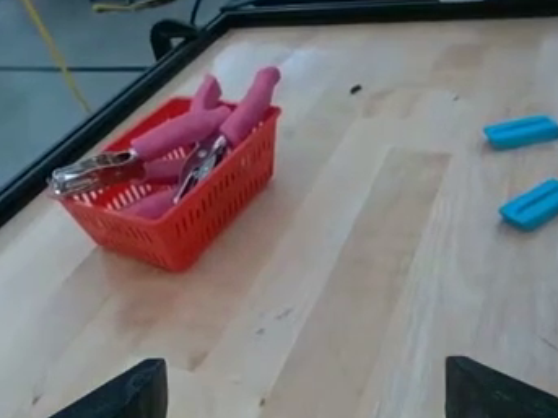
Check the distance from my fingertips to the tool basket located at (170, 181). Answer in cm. 31.3 centimetres
